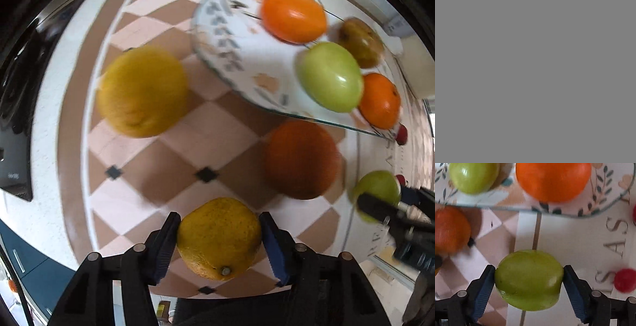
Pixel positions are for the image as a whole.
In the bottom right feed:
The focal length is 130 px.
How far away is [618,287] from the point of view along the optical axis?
116 millimetres

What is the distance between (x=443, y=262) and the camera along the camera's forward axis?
0.559ft

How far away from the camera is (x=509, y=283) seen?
0.094 m

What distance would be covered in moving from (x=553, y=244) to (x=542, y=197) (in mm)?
58

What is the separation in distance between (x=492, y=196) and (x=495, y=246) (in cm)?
5.8

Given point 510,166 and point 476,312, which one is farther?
point 510,166

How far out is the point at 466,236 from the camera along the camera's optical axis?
133 millimetres

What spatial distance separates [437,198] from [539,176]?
13.8 cm

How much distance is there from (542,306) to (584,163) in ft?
0.373

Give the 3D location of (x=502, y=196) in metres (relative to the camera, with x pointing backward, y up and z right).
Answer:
(-0.122, 0.047, -0.032)

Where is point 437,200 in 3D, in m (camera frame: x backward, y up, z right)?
(-0.127, 0.053, -0.124)

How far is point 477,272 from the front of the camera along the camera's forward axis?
160 millimetres

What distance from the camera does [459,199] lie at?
0.125m

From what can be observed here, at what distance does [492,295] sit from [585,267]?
12.0 cm

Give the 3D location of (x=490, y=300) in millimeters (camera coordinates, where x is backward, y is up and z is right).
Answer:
(-162, -77, -59)

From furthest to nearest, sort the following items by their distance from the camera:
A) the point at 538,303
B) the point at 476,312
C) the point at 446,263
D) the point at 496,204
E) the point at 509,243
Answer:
1. the point at 446,263
2. the point at 509,243
3. the point at 496,204
4. the point at 538,303
5. the point at 476,312

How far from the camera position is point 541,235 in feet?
0.457

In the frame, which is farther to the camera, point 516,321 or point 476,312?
point 516,321

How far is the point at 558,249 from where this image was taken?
0.454 ft

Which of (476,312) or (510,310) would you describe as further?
(510,310)

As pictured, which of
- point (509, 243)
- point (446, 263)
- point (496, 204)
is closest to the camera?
point (496, 204)

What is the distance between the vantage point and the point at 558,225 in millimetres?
135

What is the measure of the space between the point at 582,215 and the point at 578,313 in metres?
0.074
